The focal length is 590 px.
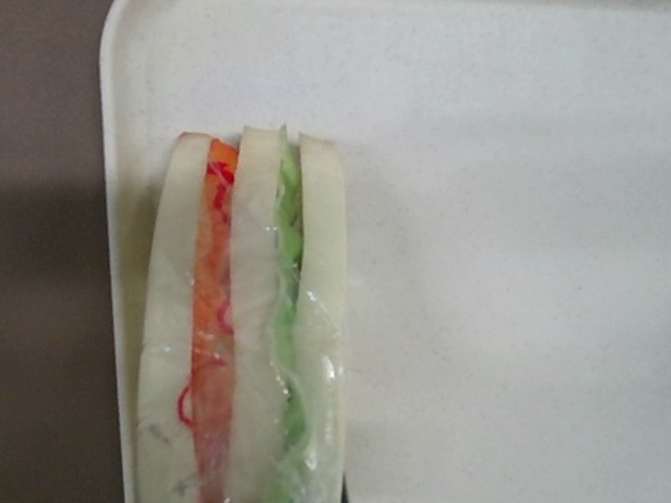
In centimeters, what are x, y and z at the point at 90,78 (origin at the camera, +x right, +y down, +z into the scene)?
(-7.4, -5.2, 17.7)

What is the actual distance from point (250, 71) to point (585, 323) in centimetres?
14.2

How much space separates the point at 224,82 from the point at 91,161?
0.157ft

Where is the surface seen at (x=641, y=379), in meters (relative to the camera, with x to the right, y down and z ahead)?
(0.112, 0.047, 0.213)

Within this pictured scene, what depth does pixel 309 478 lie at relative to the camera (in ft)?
0.36

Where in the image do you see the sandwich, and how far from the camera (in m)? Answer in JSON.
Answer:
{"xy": [241, 381], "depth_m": 0.118}

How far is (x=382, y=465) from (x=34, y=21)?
18.2 cm

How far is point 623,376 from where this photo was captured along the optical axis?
0.21 meters

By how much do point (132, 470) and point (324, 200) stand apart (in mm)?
121

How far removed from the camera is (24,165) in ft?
0.59

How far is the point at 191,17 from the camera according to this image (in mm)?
175

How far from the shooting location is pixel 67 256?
0.19 m

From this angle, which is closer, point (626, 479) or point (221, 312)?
point (221, 312)

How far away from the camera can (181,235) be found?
0.14m

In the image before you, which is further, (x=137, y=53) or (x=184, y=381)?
(x=137, y=53)

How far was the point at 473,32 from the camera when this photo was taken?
0.606ft

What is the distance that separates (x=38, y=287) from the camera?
18.7 centimetres

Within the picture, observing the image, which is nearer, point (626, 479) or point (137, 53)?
point (137, 53)
